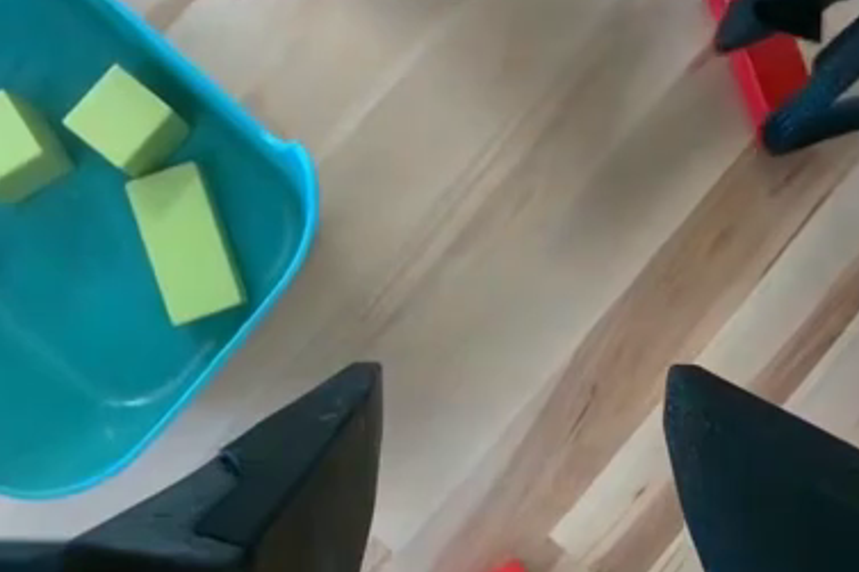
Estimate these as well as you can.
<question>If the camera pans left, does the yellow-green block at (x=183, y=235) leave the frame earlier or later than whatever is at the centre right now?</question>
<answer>later</answer>
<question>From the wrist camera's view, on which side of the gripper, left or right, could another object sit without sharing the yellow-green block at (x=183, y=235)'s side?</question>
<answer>right</answer>
